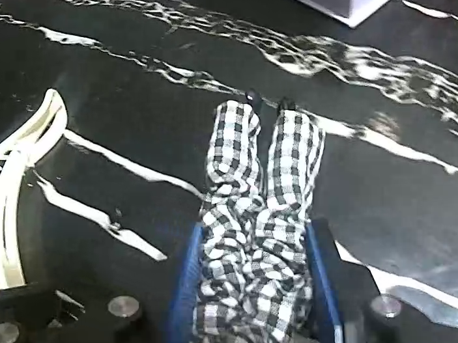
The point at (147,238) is 0.0 cm above the tabletop.
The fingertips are 1.6 cm off the tabletop.
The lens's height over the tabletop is 14.1 cm.
